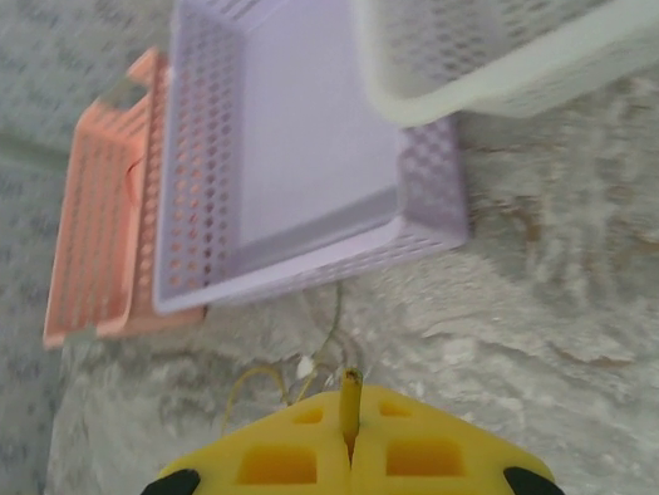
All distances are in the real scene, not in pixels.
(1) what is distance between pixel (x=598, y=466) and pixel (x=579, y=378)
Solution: 4.1cm.
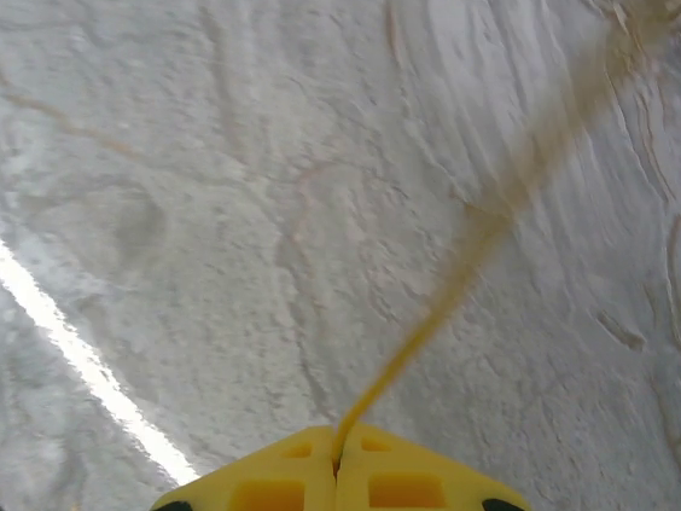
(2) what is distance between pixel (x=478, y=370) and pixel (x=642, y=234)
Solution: 8.2cm.
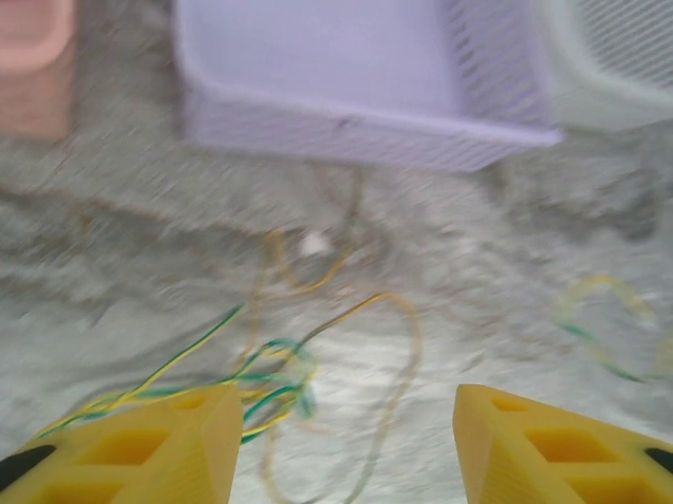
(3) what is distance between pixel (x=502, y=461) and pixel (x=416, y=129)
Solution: 20.4cm.
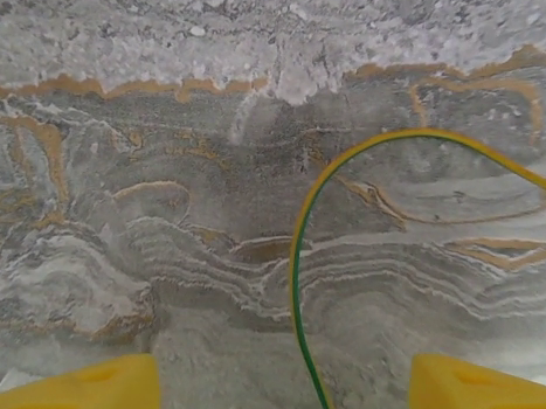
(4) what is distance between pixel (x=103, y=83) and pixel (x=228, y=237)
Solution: 4.3cm.
